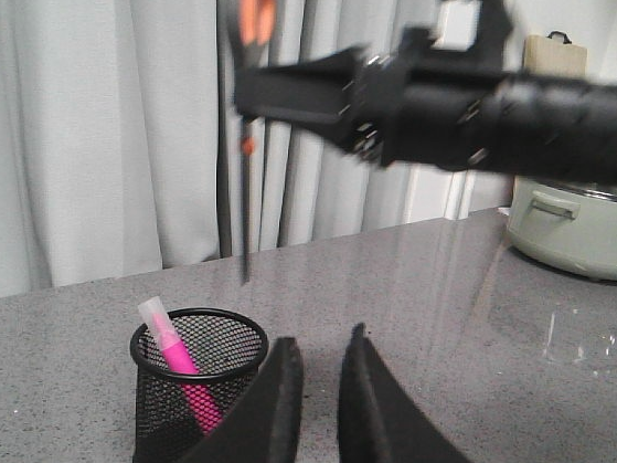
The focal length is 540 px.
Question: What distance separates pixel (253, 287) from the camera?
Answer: 68.0 centimetres

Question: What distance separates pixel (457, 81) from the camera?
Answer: 26.8 centimetres

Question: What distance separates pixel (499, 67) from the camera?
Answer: 26.8 centimetres

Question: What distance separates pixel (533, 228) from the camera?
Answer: 86.5 centimetres

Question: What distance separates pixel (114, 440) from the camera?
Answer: 41.0 centimetres

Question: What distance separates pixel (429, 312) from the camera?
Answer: 67.5 centimetres

